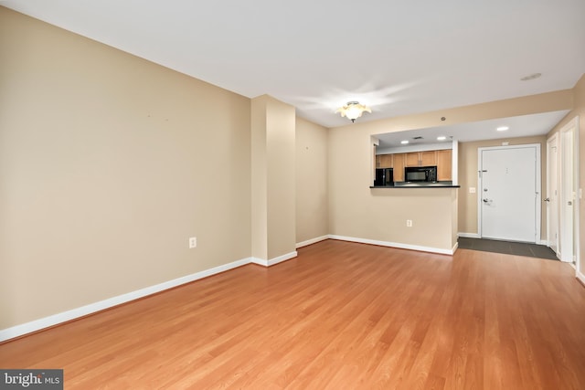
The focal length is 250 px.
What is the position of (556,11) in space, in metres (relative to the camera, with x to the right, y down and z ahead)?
(1.98, -1.38, 1.87)

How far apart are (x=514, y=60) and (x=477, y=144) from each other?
3.53 meters

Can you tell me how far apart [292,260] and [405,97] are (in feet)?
9.70

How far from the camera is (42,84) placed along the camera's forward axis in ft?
6.55

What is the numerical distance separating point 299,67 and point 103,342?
305 cm

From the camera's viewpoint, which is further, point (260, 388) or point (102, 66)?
point (102, 66)

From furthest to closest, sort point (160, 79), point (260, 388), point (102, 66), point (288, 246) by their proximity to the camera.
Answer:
point (288, 246), point (160, 79), point (102, 66), point (260, 388)

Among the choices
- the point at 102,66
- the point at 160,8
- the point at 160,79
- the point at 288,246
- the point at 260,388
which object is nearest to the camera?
the point at 260,388

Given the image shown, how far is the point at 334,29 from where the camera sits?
210cm

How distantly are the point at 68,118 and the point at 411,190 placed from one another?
4832 millimetres

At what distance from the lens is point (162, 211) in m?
2.75

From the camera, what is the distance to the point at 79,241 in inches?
86.2

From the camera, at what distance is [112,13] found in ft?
6.29

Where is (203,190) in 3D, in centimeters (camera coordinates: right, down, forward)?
(-113, -6, 315)

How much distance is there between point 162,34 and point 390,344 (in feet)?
10.3

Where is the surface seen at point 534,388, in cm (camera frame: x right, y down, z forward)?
(137, 110, 141)

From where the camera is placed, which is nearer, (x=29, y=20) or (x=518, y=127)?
(x=29, y=20)

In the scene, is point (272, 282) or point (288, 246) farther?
point (288, 246)

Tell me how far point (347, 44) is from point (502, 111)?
2903 millimetres

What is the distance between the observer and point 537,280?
3053 millimetres

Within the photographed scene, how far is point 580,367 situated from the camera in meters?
1.58

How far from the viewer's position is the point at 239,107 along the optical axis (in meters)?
3.59

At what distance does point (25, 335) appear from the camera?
1.91m
